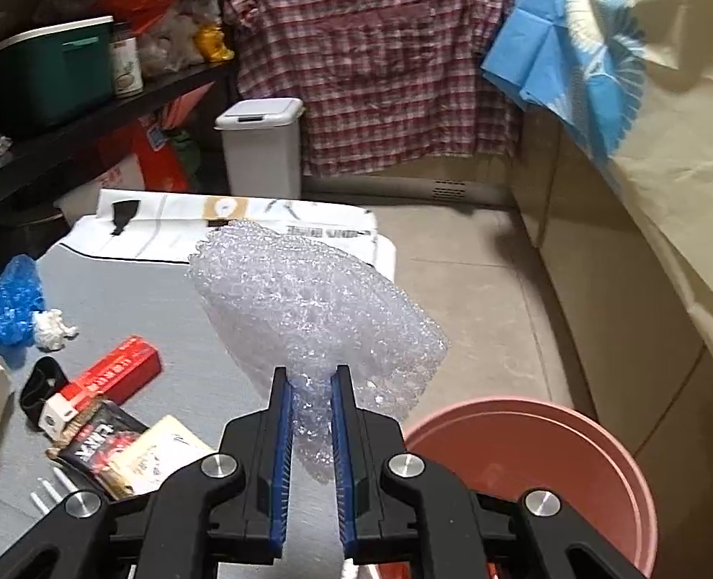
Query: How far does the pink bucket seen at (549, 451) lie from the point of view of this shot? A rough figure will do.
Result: 39 centimeters
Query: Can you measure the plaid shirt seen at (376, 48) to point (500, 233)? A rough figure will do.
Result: 62 centimeters
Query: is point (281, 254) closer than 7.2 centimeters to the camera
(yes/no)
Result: No
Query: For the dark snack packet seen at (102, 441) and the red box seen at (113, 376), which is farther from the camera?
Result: The red box
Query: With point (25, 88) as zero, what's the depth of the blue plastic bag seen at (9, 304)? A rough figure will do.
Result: -13 centimeters
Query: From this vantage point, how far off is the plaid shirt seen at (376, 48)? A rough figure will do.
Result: 107 centimeters
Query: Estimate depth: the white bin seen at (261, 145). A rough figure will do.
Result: 105 centimeters
